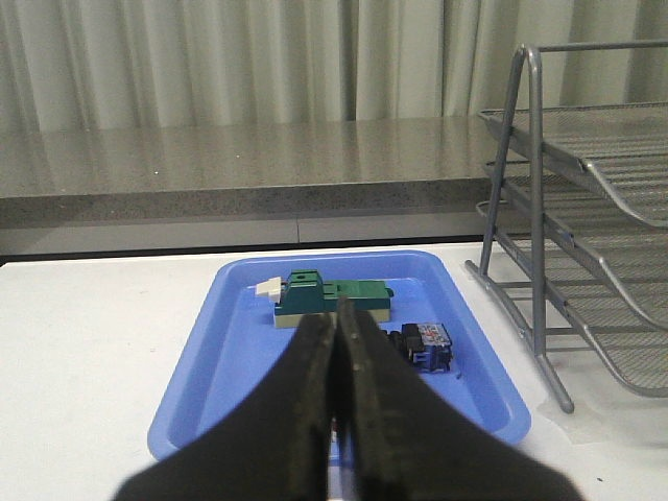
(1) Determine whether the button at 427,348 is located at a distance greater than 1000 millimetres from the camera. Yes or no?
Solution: no
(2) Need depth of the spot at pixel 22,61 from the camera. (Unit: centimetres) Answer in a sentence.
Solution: The spot at pixel 22,61 is at a depth of 117.3 centimetres.
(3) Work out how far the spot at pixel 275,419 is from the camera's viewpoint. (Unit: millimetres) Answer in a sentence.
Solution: The z-distance from the camera to the spot at pixel 275,419 is 75 millimetres.
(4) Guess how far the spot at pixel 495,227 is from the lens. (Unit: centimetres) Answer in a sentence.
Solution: In camera coordinates, the spot at pixel 495,227 has a depth of 58.3 centimetres.
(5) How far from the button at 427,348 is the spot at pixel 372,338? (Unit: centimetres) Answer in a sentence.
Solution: The distance from the spot at pixel 372,338 to the button at 427,348 is 35.4 centimetres.
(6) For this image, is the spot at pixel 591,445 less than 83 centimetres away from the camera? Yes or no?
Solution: yes
